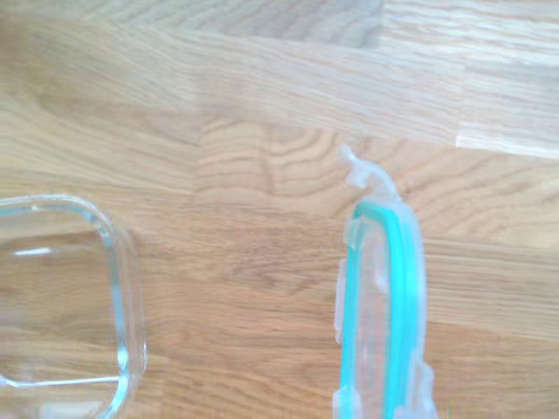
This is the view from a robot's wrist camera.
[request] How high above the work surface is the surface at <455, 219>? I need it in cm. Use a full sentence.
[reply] The surface at <455, 219> is 0.0 cm above the work surface.
